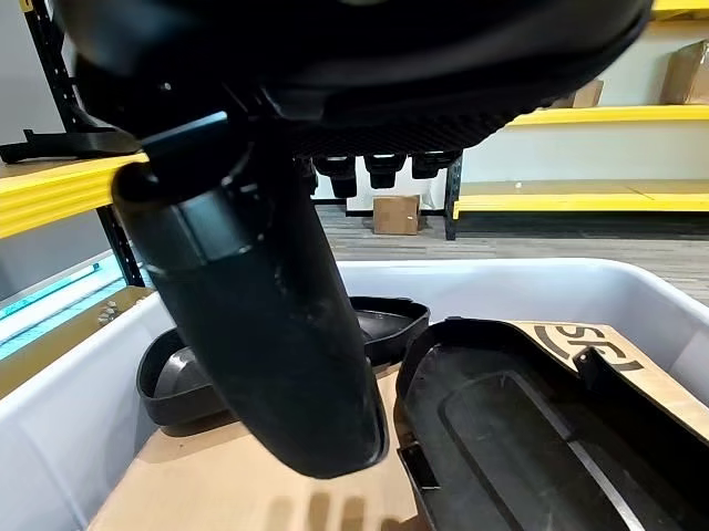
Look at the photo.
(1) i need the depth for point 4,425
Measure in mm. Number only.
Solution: 219
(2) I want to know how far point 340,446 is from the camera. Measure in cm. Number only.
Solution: 7.3
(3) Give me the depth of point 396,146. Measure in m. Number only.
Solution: 0.070
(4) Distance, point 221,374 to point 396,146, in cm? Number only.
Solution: 5.7
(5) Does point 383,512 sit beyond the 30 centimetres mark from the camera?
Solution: no
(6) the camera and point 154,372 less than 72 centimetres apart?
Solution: yes
